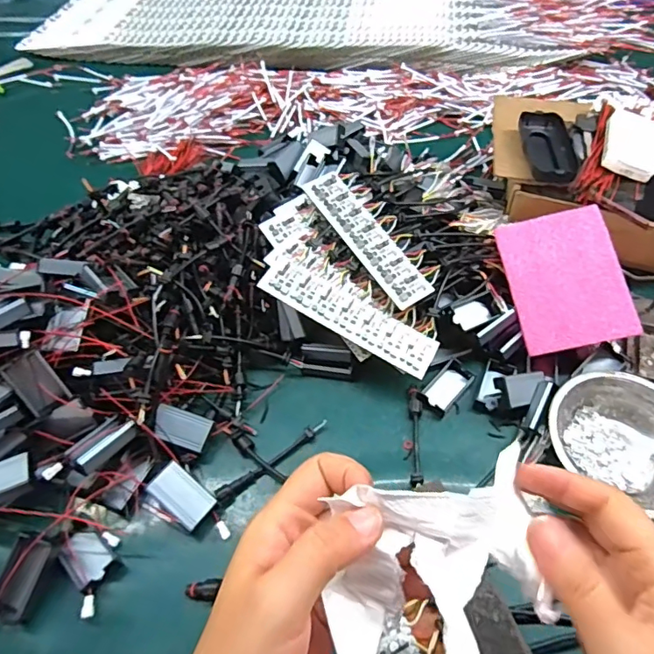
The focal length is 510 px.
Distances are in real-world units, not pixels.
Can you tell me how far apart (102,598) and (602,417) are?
0.446m

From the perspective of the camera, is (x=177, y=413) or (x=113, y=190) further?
(x=113, y=190)

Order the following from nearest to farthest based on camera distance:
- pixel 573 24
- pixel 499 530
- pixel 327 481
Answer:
1. pixel 499 530
2. pixel 327 481
3. pixel 573 24

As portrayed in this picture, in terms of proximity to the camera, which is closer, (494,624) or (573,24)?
(494,624)

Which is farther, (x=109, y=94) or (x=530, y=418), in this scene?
(x=109, y=94)

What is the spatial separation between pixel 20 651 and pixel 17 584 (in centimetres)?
4.4

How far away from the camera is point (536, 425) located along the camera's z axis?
0.445m

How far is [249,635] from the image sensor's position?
0.212 m

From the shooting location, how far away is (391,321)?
47.9 centimetres

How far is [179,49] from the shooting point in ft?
2.841

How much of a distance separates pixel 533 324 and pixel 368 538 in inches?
12.82

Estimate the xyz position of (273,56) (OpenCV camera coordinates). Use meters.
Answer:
(-0.087, -0.458, 0.831)

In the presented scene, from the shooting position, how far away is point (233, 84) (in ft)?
2.559

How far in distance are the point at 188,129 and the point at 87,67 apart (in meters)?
0.299

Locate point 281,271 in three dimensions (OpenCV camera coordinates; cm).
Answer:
(-4.1, -5.5, 49.2)

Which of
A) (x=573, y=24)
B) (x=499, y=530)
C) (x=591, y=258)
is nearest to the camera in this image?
(x=499, y=530)

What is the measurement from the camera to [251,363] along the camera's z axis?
51.8 cm

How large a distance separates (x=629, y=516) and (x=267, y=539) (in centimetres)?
16.8

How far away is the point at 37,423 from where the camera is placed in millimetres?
463

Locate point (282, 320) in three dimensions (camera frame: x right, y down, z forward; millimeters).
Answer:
(-41, -8, 514)

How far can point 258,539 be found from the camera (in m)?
0.243

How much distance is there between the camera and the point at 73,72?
889 millimetres

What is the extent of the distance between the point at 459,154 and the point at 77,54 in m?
0.710
